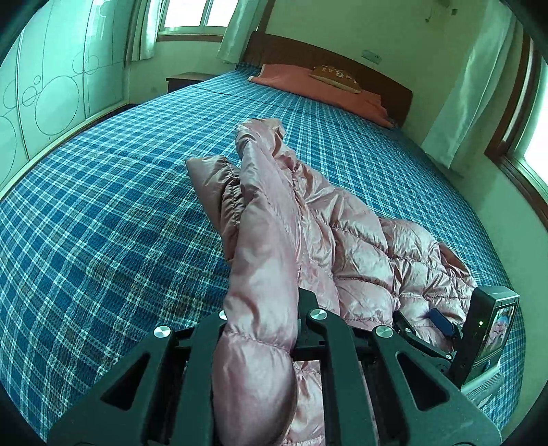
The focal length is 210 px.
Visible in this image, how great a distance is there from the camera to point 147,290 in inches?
7.29

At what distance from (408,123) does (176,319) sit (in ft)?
6.53

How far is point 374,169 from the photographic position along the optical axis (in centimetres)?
56.1

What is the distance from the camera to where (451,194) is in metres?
0.73

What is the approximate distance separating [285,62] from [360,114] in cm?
69.4

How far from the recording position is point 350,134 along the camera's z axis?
28.56 inches

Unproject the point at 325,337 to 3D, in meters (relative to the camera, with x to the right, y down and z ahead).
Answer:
(0.019, 0.043, 0.071)

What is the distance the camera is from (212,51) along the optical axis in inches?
47.04

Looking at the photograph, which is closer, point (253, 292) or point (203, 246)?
point (253, 292)

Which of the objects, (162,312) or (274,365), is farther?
(162,312)

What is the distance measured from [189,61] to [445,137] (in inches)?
71.80

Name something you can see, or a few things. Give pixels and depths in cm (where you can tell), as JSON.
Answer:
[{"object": "sleeve cuff", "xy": [212, 172]}, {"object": "pale wardrobe", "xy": [51, 86]}, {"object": "blue plaid sheet", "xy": [103, 206], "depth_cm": 22.6}]

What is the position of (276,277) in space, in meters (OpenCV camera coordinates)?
(0.001, 0.023, 0.089)

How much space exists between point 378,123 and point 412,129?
61.9cm

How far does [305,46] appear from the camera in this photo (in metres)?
1.11

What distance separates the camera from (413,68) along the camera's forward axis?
3.697 ft

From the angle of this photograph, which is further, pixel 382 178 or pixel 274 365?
pixel 382 178

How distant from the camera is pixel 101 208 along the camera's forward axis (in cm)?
22.3
